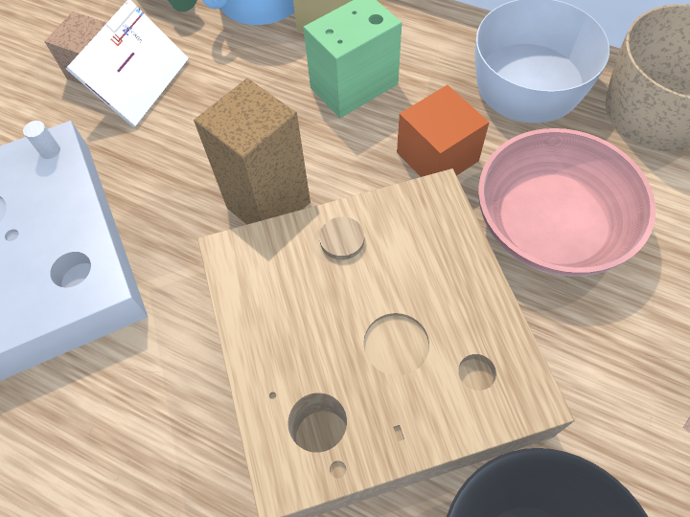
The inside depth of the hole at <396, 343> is 0.004 meters.
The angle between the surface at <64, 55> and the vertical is 0°.
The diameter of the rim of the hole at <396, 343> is 0.045 meters.
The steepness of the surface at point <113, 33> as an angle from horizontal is 49°.
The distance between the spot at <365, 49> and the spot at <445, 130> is 0.104 meters.
